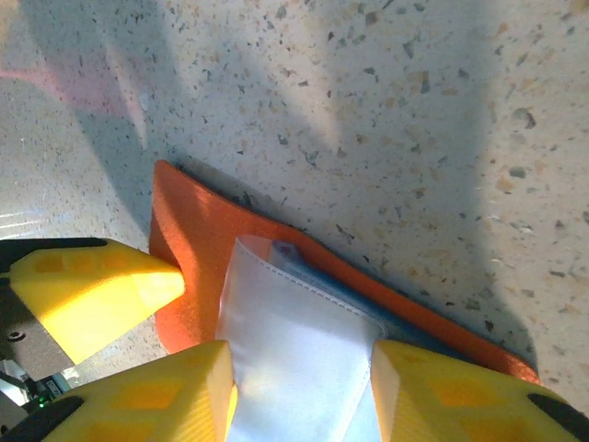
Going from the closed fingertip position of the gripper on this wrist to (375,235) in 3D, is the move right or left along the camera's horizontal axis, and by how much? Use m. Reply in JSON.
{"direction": "right", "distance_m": 0.020}

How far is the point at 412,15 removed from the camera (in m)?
0.08

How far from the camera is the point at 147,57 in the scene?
14.8cm

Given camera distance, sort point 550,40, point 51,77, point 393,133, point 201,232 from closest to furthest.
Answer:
point 550,40 → point 393,133 → point 201,232 → point 51,77

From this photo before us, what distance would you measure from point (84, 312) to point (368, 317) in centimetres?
11.4

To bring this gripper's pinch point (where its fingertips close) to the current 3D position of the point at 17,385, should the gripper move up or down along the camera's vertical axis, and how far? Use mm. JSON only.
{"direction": "down", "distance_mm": 154}

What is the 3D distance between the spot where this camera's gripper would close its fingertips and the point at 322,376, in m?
0.01

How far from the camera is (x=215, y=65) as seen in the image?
12.3cm

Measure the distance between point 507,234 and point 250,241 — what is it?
0.234 ft

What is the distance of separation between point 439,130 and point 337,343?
6.0 centimetres

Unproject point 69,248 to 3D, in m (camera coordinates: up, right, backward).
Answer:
(-0.010, -0.093, -0.147)

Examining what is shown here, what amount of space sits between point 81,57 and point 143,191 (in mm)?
82

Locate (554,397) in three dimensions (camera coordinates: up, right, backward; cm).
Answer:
(-3.0, 4.5, -6.2)

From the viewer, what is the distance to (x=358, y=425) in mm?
104

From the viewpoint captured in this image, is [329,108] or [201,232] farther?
[201,232]

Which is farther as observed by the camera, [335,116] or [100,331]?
[100,331]

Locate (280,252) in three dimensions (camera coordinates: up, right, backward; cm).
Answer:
(-0.8, -0.5, -10.9)

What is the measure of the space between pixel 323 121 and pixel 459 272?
53mm

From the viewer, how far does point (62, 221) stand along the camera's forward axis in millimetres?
262

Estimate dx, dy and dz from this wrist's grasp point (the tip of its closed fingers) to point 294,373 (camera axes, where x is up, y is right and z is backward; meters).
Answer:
(-0.010, -0.002, -0.016)

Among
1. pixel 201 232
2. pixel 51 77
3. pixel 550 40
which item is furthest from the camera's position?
pixel 51 77

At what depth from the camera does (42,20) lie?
0.679 feet

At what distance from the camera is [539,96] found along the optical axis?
6.8cm

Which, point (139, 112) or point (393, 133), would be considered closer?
point (393, 133)

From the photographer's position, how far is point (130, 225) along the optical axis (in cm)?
19.1

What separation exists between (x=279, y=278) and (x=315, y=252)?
1.3 cm

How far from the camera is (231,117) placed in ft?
0.40
